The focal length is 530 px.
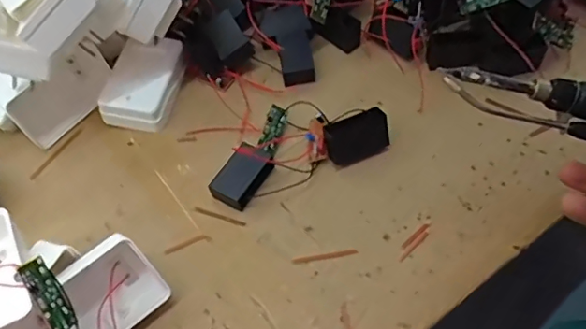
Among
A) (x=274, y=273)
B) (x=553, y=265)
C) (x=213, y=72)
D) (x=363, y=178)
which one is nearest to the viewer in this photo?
(x=274, y=273)

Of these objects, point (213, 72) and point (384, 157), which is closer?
point (384, 157)

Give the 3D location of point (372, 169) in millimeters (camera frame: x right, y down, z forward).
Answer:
(64, 4, 427)

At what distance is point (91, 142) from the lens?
46.5 centimetres

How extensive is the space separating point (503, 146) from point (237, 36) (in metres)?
0.246

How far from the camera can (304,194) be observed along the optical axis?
41.2cm

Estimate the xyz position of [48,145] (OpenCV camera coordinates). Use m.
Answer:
(-0.210, -0.016, 0.464)

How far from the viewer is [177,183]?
43.4cm

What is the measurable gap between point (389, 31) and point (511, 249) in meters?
0.211

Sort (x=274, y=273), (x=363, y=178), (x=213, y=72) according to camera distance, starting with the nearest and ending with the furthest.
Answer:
(x=274, y=273), (x=363, y=178), (x=213, y=72)

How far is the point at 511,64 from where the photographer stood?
453 mm

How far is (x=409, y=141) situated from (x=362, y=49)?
11.3 centimetres

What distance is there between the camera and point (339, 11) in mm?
474

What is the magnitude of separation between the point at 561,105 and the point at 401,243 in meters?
0.145

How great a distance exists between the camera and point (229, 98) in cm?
47.1

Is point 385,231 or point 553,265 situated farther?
point 553,265

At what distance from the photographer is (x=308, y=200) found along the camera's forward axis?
41.0cm

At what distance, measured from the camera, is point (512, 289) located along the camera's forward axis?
61.2 cm

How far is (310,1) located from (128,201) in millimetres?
232

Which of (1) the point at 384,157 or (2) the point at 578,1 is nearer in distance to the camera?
(1) the point at 384,157

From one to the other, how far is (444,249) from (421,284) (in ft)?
0.113

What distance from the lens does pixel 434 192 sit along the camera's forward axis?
1.349ft

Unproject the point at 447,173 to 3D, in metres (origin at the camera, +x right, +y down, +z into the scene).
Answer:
(0.123, 0.007, 0.417)
